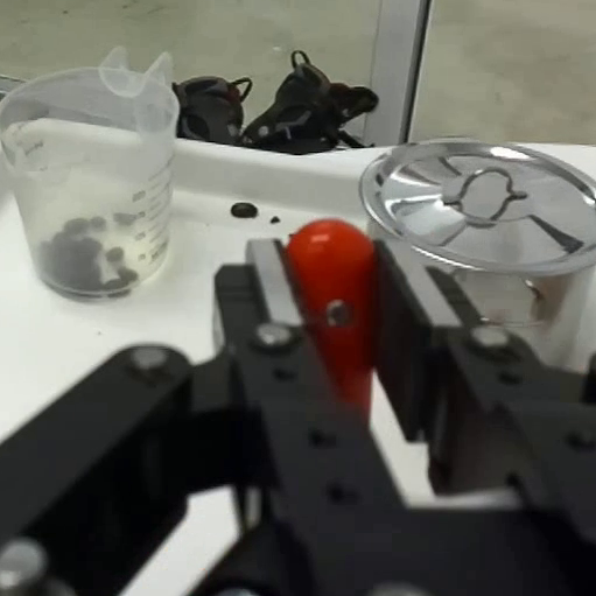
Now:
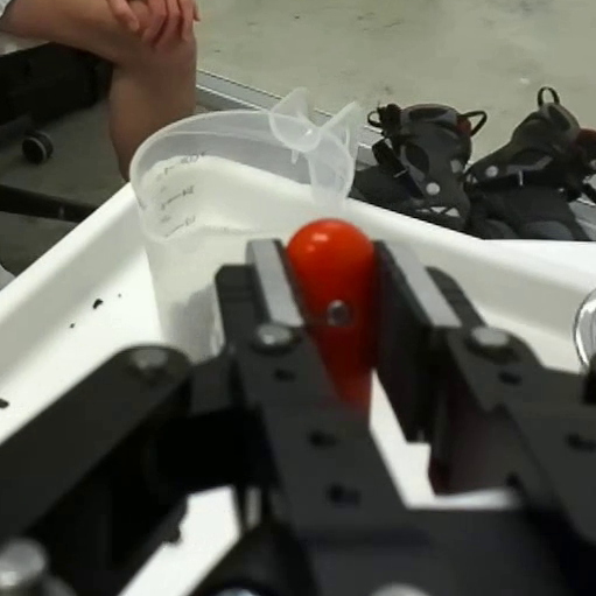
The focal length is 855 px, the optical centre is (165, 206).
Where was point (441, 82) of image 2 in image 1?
[206, 57]
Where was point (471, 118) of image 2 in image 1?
[239, 85]
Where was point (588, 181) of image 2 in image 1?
[343, 128]
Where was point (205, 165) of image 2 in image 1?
[48, 123]
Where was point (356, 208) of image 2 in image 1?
[176, 144]
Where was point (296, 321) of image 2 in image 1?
on the gripper
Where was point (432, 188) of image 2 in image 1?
hidden
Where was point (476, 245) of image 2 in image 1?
[275, 159]
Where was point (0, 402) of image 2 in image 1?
out of view
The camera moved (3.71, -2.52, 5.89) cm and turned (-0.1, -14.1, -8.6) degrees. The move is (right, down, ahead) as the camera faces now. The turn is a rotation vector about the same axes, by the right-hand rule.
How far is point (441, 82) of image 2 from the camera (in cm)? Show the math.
Match in image 1: (206, 57)
Lens distortion: small
Corrected for the turn = (206, 57) rotated by (0.1, 14.1, 8.6) degrees = (447, 73)
Shift in y = 73 - 82 = -9 px, too small to triangulate
Estimated depth ~ 202.7 cm
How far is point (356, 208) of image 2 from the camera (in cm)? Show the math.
Match in image 1: (176, 144)
Lens distortion: small
Corrected for the turn = (176, 144) rotated by (0.1, 14.1, 8.6) degrees = (400, 159)
Shift in y = 159 - 208 = -49 px
Pixels from centre = 159 - 206 = -47 px
Depth = (focal length * move down - pixels from centre * move ahead) / shift = (855 * (-2.52) - (-47) * 5.89) / (-49) = (-2154.6 - (-276.83)) / (-49) = -1877.77 / (-49) = 38.3 cm
